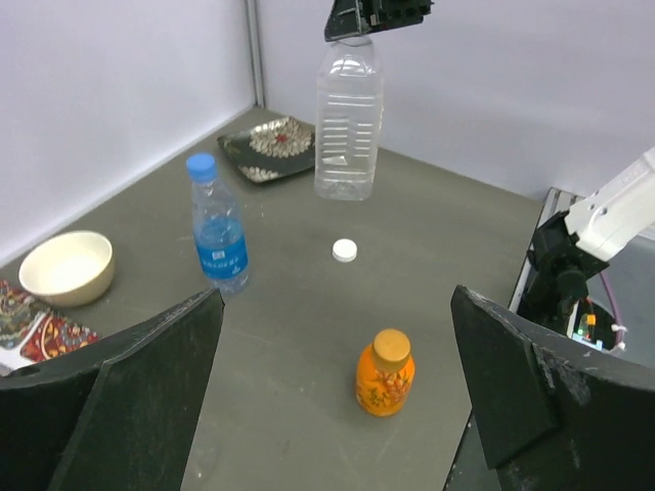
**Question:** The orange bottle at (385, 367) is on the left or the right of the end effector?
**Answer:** It's right for the orange bottle at (385, 367).

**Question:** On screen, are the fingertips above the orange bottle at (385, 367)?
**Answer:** Yes.

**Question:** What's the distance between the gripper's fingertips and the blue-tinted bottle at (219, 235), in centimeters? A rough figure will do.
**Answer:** Something like 39 cm.

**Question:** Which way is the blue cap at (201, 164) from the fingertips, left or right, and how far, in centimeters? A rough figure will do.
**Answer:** Around 15 cm to the left.

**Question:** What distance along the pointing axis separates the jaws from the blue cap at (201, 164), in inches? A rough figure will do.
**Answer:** Looks like 11 in.

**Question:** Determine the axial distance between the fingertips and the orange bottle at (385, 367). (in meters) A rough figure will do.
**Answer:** Roughly 0.09 m ahead of the tips.

